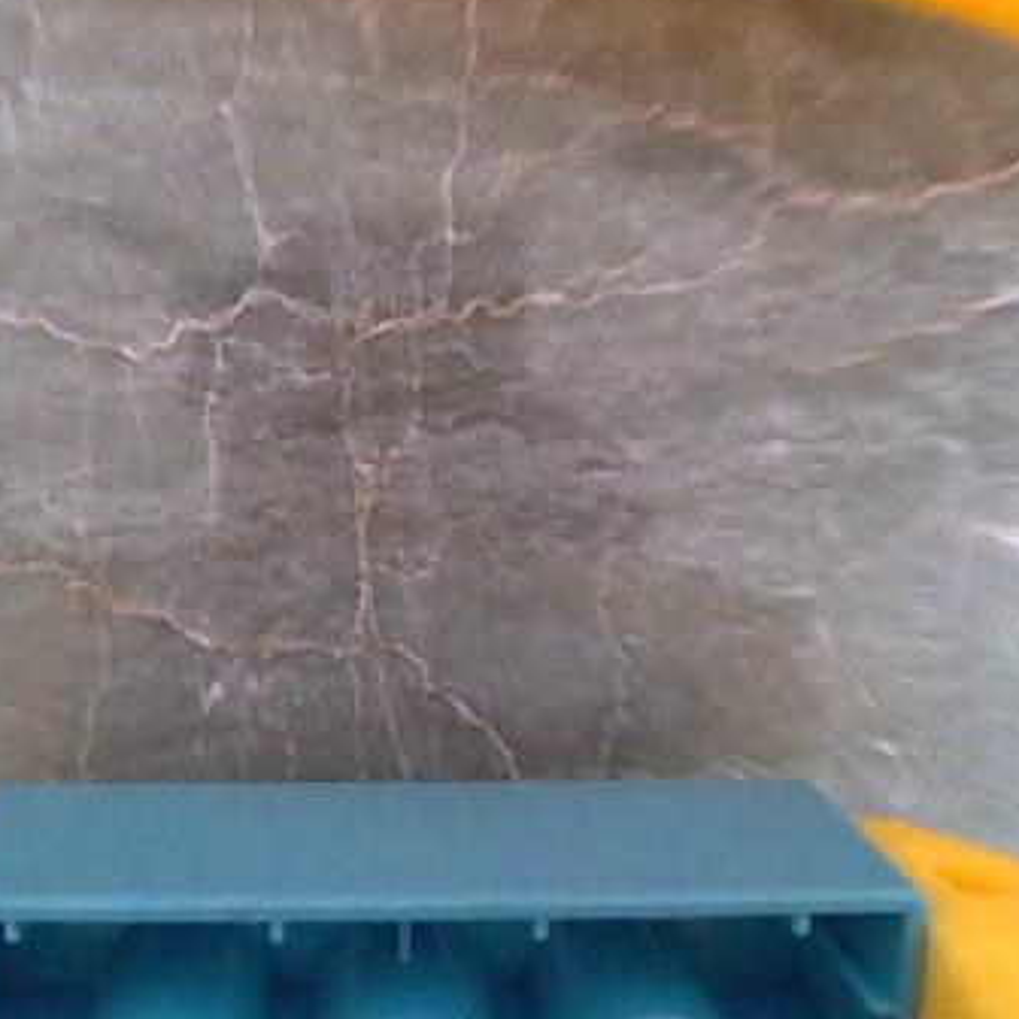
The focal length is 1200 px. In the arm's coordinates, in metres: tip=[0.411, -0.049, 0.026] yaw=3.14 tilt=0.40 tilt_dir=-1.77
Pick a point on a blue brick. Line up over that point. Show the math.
Blue brick: pixel (404, 865)
Going straight down, the gripper lands at: (403, 884)
Gap right in the picture ≈ -0.001 m
Gap up in the picture ≈ 0.008 m
Picture right, in the arm's axes = (cos(yaw), sin(yaw)) = (cos(3.14), sin(3.14)) = (-1.000, 0.002)
Picture up, in the arm's axes = (-sin(yaw), cos(yaw)) = (-0.002, -1.000)
Move = gap right · picture right + gap up · picture up = -0.001 · (-1.000, 0.002) + 0.008 · (-0.002, -1.000) = (0.001, -0.008) m
Target = tip + move = (0.411, -0.049) + (0.001, -0.008) = (0.412, -0.057) m
Length of the move = √(0.001² + (-0.008)²) = 0.008 m
Lined up before moving (within 0.02 m)? 0.008 < 0.02, so yes
